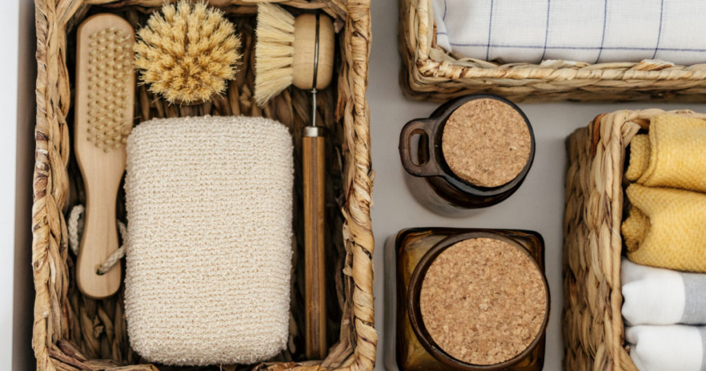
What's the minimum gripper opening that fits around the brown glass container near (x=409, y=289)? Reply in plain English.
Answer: The brown glass container near (x=409, y=289) is approximately 10.8 cm in width.
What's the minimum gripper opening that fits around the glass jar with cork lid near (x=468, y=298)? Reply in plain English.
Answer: The glass jar with cork lid near (x=468, y=298) is approximately 9.7 cm in width.
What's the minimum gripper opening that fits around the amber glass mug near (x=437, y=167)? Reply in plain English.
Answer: The amber glass mug near (x=437, y=167) is approximately 8.0 cm in width.
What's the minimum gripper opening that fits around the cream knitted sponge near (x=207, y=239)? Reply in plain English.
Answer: The cream knitted sponge near (x=207, y=239) is approximately 10.5 cm in width.
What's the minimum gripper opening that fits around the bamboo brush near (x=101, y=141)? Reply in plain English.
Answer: The bamboo brush near (x=101, y=141) is approximately 3.4 cm in width.
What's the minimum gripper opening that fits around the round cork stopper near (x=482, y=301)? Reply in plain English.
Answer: The round cork stopper near (x=482, y=301) is approximately 7.6 cm in width.
